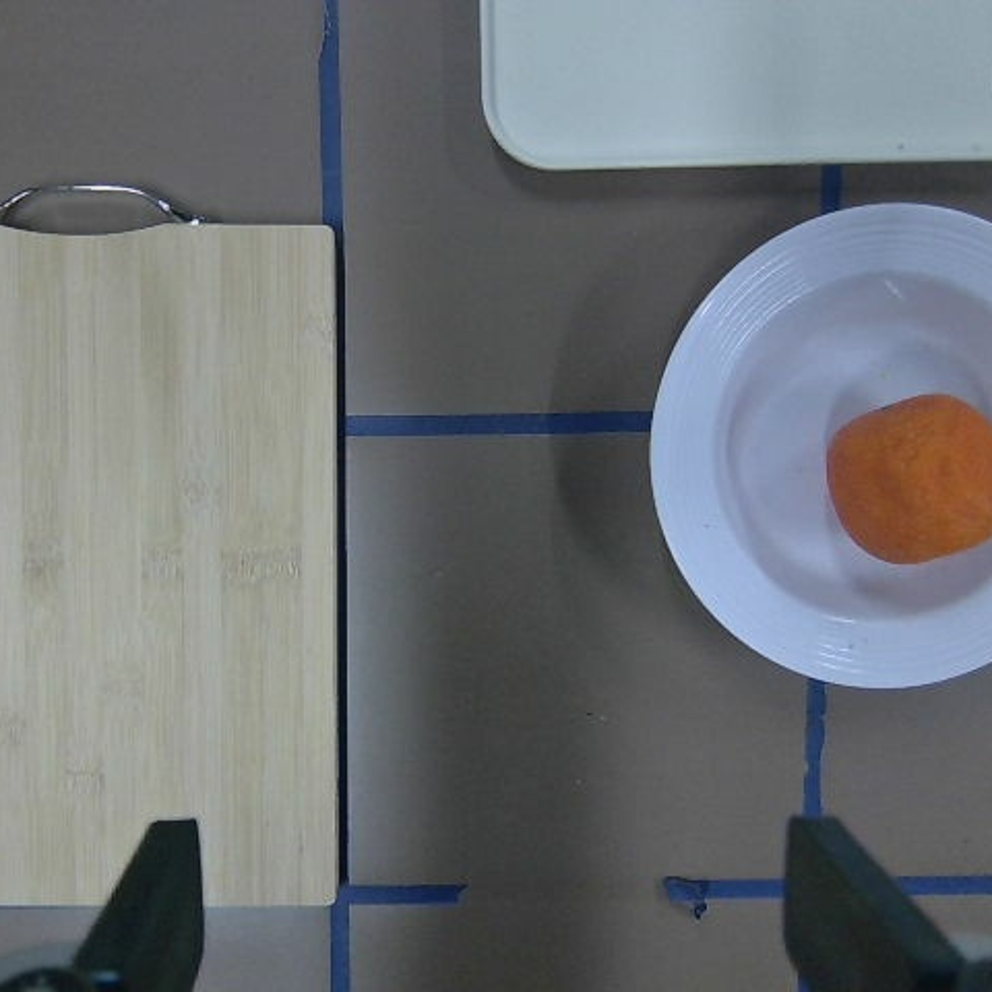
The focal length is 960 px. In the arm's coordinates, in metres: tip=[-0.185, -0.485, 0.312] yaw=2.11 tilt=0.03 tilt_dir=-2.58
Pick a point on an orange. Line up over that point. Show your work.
Orange: at (922, 484)
Where the gripper would land: (437, 570)
Gap right in the picture ≈ 0.201 m
Gap up in the picture ≈ 0.046 m
Picture right, in the arm's axes = (cos(yaw), sin(yaw)) = (cos(2.11), sin(2.11)) = (-0.513, 0.858)
Picture up, in the arm's axes = (-sin(yaw), cos(yaw)) = (-0.858, -0.513)
Move = gap right · picture right + gap up · picture up = 0.201 · (-0.513, 0.858) + 0.046 · (-0.858, -0.513) = (-0.143, 0.149) m
Goal = tip + move = (-0.185, -0.485) + (-0.143, 0.149) = (-0.328, -0.336) m
Length of the move = √((-0.143)² + 0.149²) = 0.207 m
Already lined up (within 0.02 m)? 0.207 ≥ 0.02, so no
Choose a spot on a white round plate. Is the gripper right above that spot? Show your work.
White round plate: at (871, 308)
Where the gripper would land: (437, 570)
Gap right in the picture ≈ 0.203 m
Gap up in the picture ≈ 0.125 m
Picture right, in the arm's axes = (cos(yaw), sin(yaw)) = (cos(2.11), sin(2.11)) = (-0.513, 0.858)
Picture up, in the arm's axes = (-sin(yaw), cos(yaw)) = (-0.858, -0.513)
Move = gap right · picture right + gap up · picture up = 0.203 · (-0.513, 0.858) + 0.125 · (-0.858, -0.513) = (-0.211, 0.110) m
Goal = tip + move = (-0.185, -0.485) + (-0.211, 0.110) = (-0.396, -0.375) m
Length of the move = √((-0.211)² + 0.110²) = 0.238 m
Lined up (within 0.02 m)? 0.238 ≥ 0.02, so no
